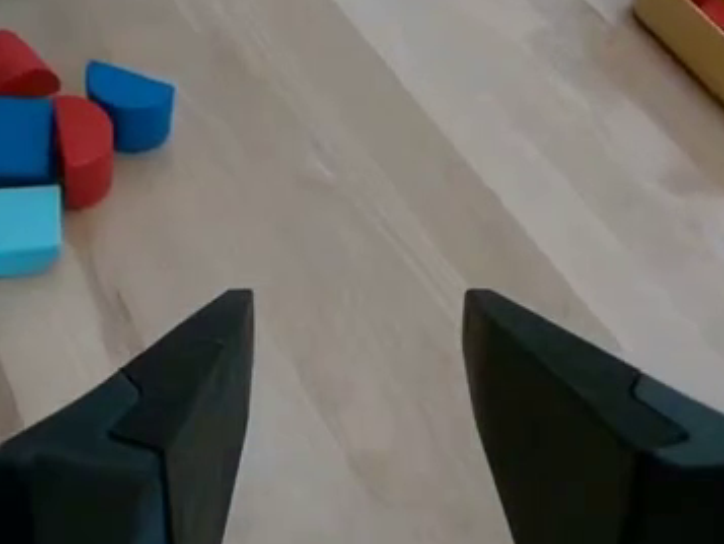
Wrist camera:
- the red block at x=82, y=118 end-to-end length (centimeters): 4.3
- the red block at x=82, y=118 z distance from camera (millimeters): 264
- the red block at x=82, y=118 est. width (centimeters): 2.0
